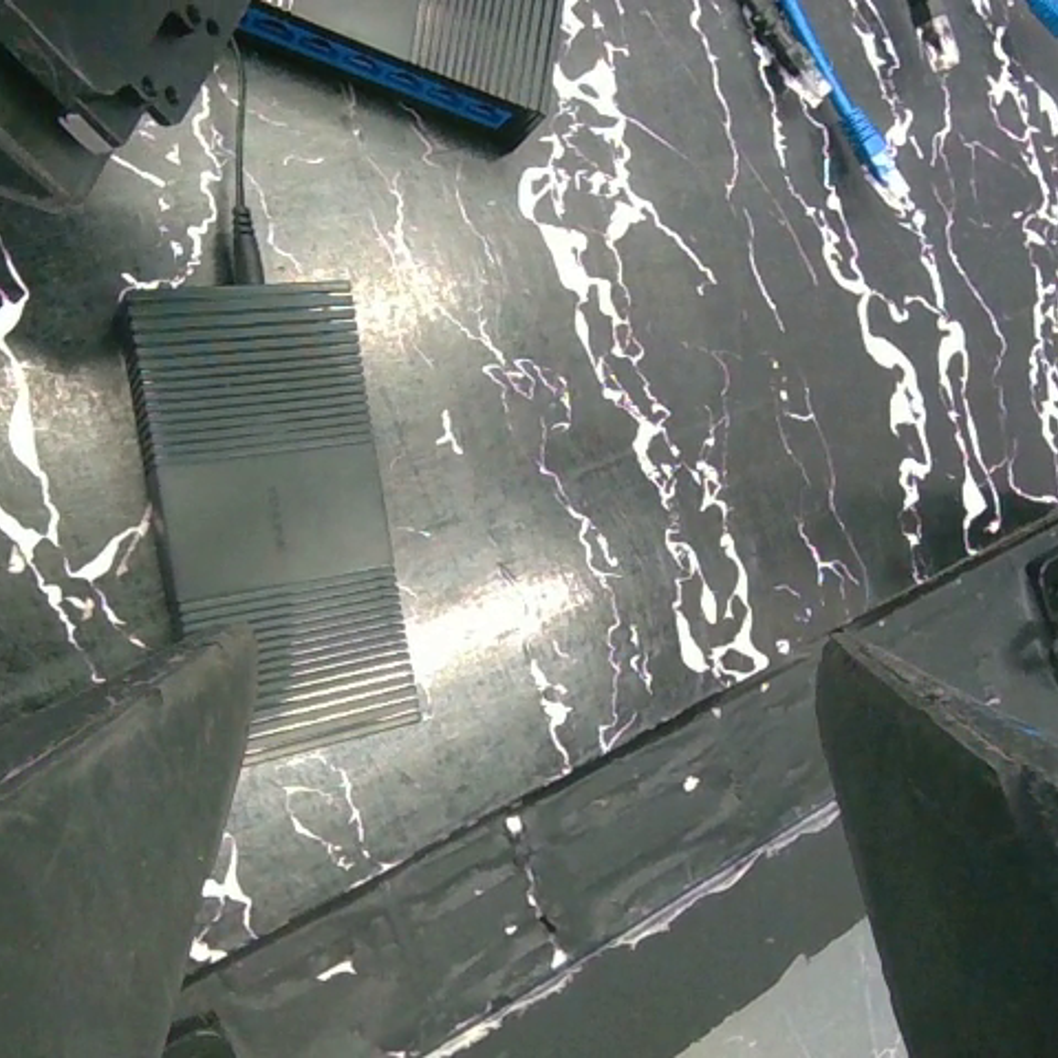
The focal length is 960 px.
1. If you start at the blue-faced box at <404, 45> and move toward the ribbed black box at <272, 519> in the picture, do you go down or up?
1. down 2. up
1
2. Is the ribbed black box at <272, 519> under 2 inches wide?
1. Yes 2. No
2
